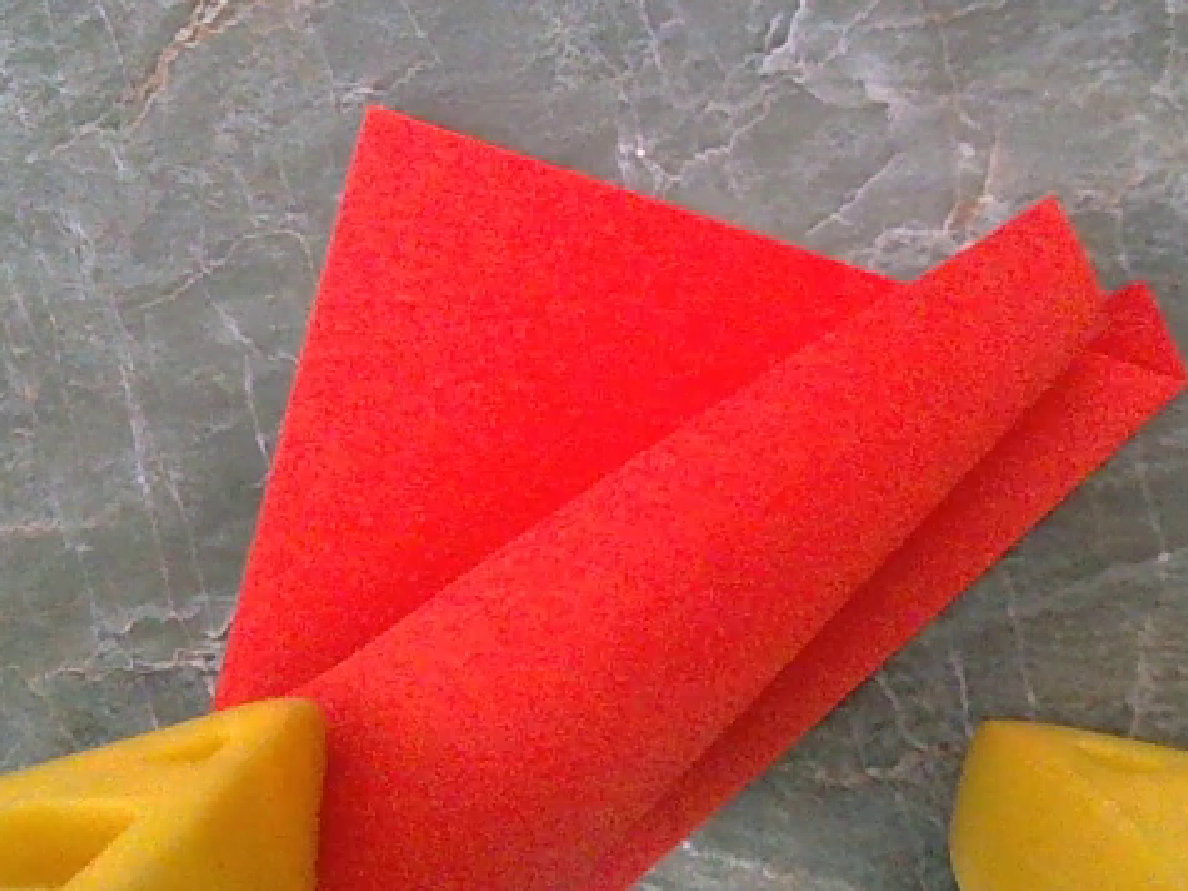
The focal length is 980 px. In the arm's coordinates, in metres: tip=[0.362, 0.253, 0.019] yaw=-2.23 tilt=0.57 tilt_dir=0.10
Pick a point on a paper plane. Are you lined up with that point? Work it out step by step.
Paper plane: at (671, 591)
Going straight down, the gripper lands at: (659, 750)
Error right in the picture: about 0.005 m
Error up in the picture: about 0.019 m
Picture right, in the arm's axes = (cos(yaw), sin(yaw)) = (cos(-2.23), sin(-2.23)) = (-0.612, -0.790)
Picture up, in the arm's axes = (-sin(yaw), cos(yaw)) = (0.790, -0.612)
Move = error right * picture right + error up * picture up = 0.005 * (-0.612, -0.790) + 0.019 * (0.790, -0.612) = (0.012, -0.016) m
Goal = tip + move = (0.362, 0.253) + (0.012, -0.016) = (0.374, 0.237) m
Length of the move = sqrt(0.012^2 + (-0.016)^2) = 0.02000 m
Lined up (within 0.02 m)? 0.02000 >= 0.02, so no
